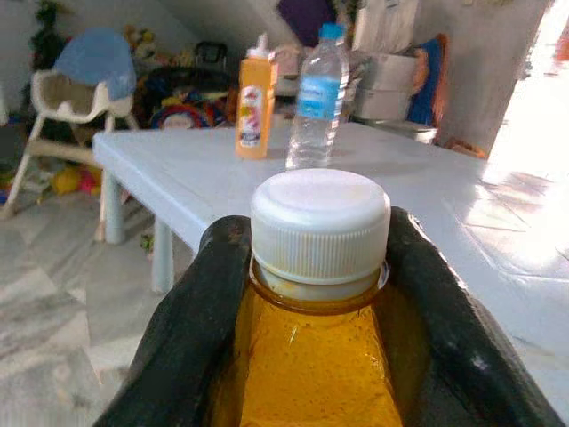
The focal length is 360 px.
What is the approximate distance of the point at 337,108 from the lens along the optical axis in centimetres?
52.6

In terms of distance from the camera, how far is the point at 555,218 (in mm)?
550

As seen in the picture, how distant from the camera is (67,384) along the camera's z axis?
933 millimetres

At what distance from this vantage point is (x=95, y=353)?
1030 millimetres

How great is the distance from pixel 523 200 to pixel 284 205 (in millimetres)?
687

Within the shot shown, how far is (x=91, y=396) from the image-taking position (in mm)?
912

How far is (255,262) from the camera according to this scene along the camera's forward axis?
7.3 centimetres

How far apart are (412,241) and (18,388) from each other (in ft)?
3.858

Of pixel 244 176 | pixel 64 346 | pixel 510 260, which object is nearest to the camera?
pixel 510 260

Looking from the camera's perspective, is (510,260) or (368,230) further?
(510,260)

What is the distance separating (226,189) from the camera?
47.3 cm

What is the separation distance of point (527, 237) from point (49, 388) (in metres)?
1.104

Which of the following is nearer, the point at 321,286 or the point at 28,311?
the point at 321,286

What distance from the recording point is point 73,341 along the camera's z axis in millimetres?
1060

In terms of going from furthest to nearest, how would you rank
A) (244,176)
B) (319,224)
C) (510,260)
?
(244,176) > (510,260) > (319,224)

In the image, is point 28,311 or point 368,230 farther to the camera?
point 28,311

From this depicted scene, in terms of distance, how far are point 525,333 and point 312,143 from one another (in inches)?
13.82

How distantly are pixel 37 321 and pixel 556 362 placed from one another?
1.288 m

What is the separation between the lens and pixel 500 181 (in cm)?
70.8

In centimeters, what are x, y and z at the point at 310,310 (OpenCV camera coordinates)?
(0.5, 1.9, 6.8)

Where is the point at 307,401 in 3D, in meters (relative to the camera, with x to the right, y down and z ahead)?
(0.005, 0.040, 0.075)

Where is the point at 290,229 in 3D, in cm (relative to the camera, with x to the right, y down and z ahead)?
(0.1, 0.4, 6.2)

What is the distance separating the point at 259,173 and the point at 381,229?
1.602 ft
